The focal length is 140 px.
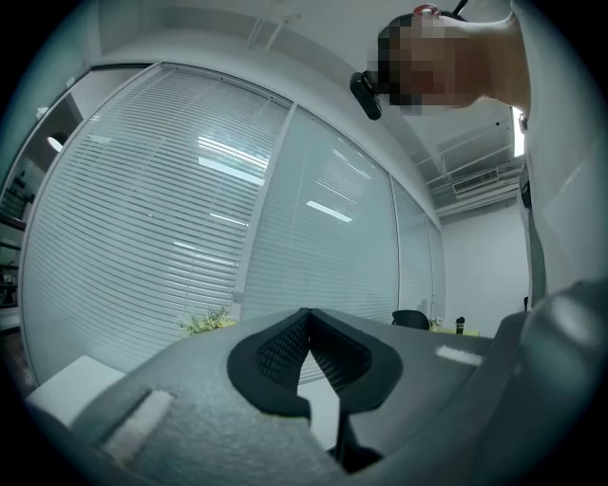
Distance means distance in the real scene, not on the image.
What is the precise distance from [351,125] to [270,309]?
163.4 cm

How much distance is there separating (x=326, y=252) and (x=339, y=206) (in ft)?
0.971

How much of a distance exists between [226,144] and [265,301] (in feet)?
2.291

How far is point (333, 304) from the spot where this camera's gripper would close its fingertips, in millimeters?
595

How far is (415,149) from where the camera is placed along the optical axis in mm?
1924

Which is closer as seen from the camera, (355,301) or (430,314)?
(355,301)

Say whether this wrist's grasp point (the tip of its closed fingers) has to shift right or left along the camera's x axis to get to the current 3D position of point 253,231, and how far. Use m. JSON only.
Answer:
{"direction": "left", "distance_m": 0.204}

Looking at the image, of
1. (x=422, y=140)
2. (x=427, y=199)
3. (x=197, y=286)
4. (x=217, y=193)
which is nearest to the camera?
(x=197, y=286)

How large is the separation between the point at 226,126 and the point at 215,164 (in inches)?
10.19

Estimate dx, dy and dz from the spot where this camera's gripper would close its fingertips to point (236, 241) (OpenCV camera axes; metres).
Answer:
(-0.258, -0.053, 0.376)

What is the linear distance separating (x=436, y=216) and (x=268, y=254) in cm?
328.2

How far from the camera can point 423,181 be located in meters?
2.187

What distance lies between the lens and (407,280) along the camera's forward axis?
41.75 inches

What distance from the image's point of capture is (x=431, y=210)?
209.6cm

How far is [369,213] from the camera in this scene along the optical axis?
933 millimetres

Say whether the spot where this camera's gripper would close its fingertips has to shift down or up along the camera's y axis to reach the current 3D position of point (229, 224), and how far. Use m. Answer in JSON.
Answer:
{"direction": "up", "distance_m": 0.116}

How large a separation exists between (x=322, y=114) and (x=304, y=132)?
0.380 meters

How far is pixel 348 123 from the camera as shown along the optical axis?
3.641 feet

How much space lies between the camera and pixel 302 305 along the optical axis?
559 millimetres

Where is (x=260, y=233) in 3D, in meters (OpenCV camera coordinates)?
(-0.172, -0.029, 0.536)

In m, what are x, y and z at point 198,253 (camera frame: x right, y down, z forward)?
(-0.358, 0.042, 0.412)

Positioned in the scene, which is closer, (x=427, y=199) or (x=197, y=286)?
(x=197, y=286)

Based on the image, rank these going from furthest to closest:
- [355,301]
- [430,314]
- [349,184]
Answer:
[430,314]
[349,184]
[355,301]

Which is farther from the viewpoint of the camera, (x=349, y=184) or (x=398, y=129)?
(x=398, y=129)

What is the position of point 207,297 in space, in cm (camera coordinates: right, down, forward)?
(-32.0, 18.4, 39.8)

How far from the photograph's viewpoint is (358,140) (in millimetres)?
1102

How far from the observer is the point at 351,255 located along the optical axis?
760 millimetres
